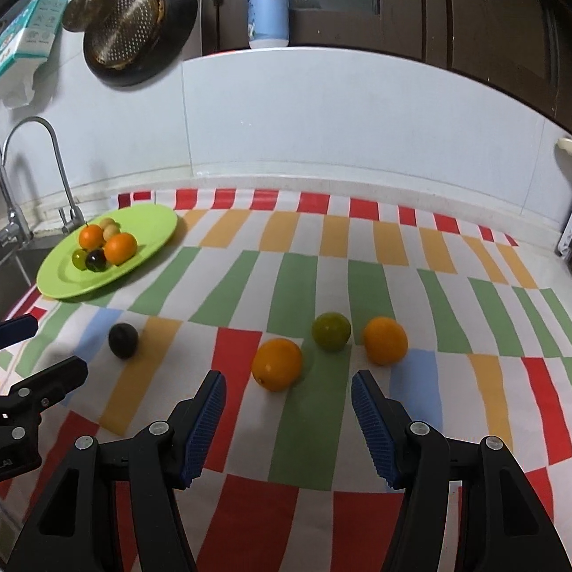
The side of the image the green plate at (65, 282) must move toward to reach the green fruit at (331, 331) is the right.
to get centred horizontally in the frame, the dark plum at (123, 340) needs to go right.
